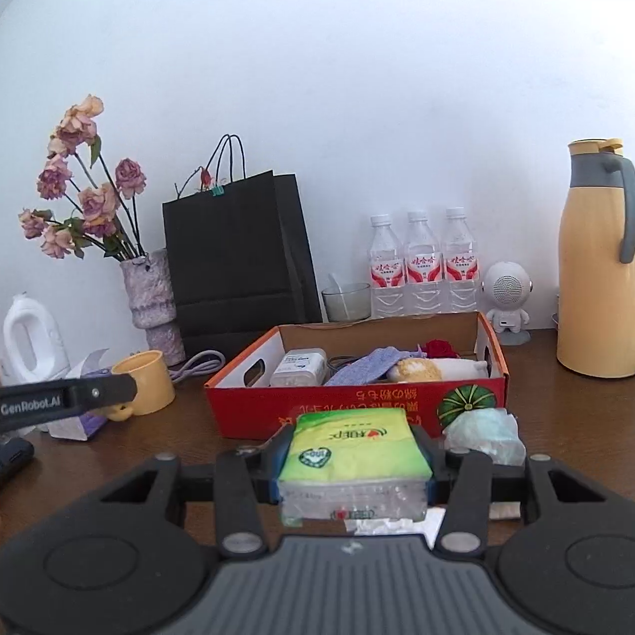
the tissue pack seen at 354,448 width across:
4.3 centimetres
the tissue pack seen at 354,448 depth value:
11.4 centimetres
